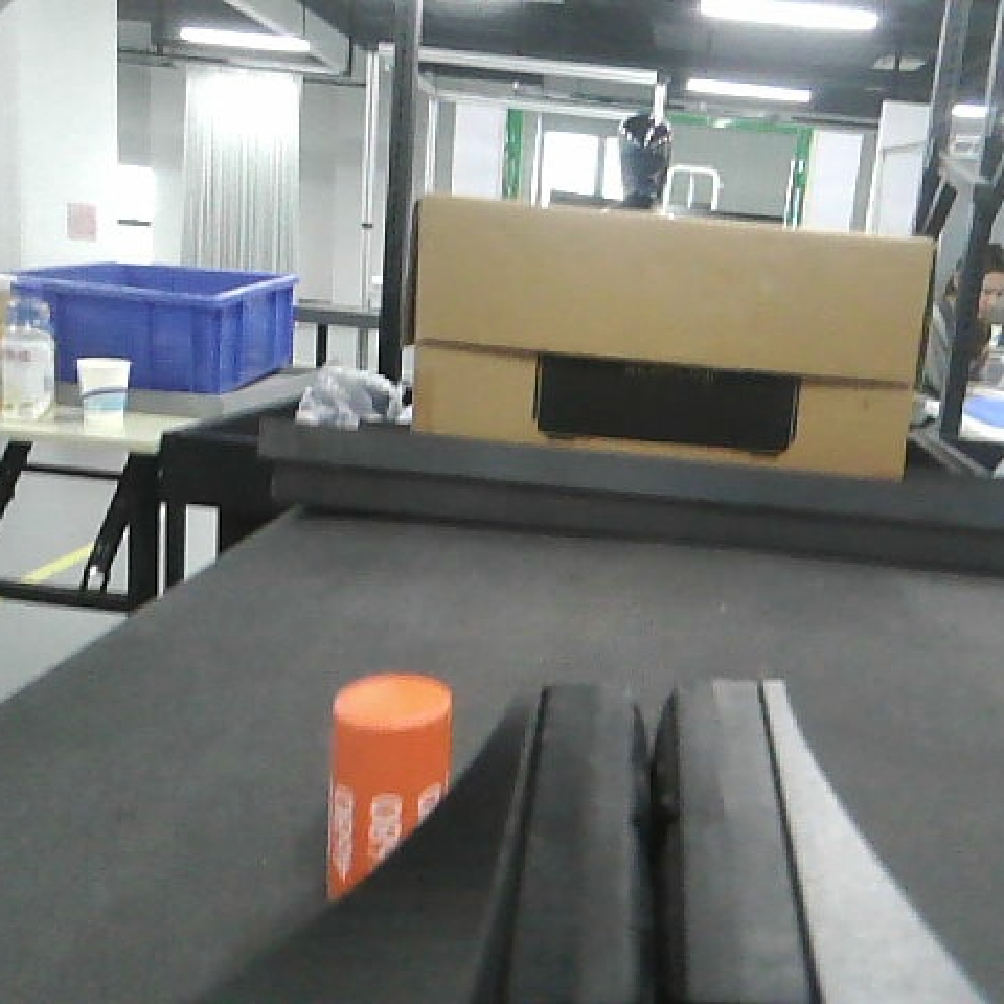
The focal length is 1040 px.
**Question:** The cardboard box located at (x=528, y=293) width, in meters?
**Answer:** The span of the cardboard box located at (x=528, y=293) from edge to edge is 0.208 m.

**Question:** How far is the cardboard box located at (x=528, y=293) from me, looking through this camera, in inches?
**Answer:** Measured from the camera, the cardboard box located at (x=528, y=293) is 36.2 in away.

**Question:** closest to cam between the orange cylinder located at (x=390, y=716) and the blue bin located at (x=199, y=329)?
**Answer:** Between the orange cylinder located at (x=390, y=716) and the blue bin located at (x=199, y=329), the lens is nearest to the orange cylinder.

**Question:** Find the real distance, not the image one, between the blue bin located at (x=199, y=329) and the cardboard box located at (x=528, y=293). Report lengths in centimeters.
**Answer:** The actual distance between the blue bin located at (x=199, y=329) and the cardboard box located at (x=528, y=293) is close to 79.4 cm.

